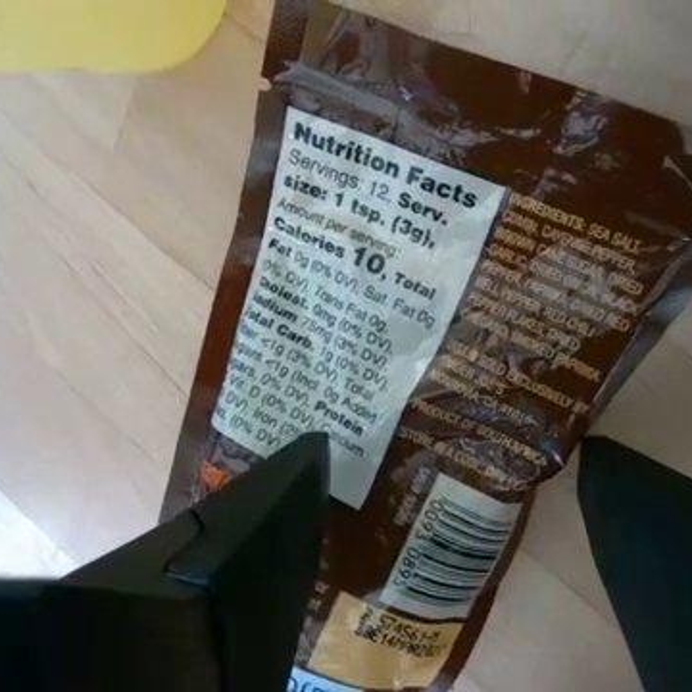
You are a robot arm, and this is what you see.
Describe the move, relative to the hand, that would put the fingertips at the brown packet seen at column 429, row 289.
[1] left 0.005 metres, up 0.031 metres and forward 0.002 metres [2] left 0.005 metres, down 0.031 metres and forward 0.002 metres
1
What lateral offset separates the yellow tray seen at column 4, row 29 from the gripper's fingertips?
[1] right 0.062 metres [2] left 0.062 metres
2
How far does the yellow tray seen at column 4, row 29 lie from the point of view of this shot?
[1] 0.164 metres [2] 0.327 metres [3] 0.082 metres
3
